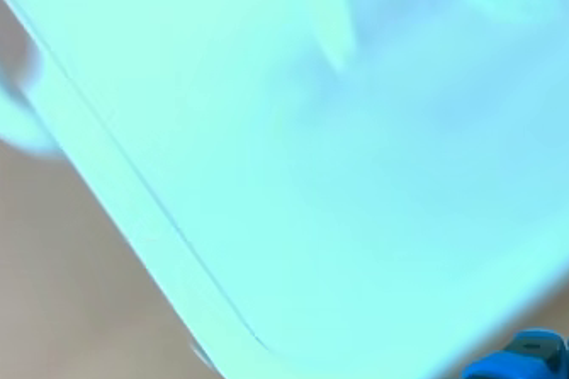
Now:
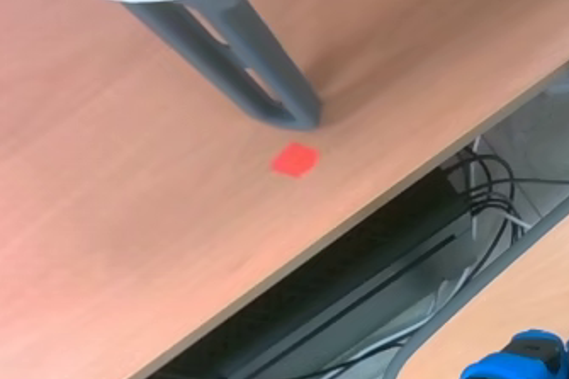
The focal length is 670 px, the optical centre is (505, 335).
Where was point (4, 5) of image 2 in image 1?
hidden
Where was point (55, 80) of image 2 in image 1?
hidden
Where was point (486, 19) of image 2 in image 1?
out of view
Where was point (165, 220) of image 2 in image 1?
out of view
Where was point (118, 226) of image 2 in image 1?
out of view
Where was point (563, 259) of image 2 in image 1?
out of view
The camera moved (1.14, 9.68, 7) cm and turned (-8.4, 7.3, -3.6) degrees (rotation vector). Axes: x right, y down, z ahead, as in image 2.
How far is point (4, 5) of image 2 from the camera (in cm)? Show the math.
Match in image 1: hidden, so can't triangulate
Depth by eye ~ 40.5 cm
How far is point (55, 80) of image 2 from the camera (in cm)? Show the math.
Match in image 1: hidden, so can't triangulate
Depth by eye ~ 40.7 cm
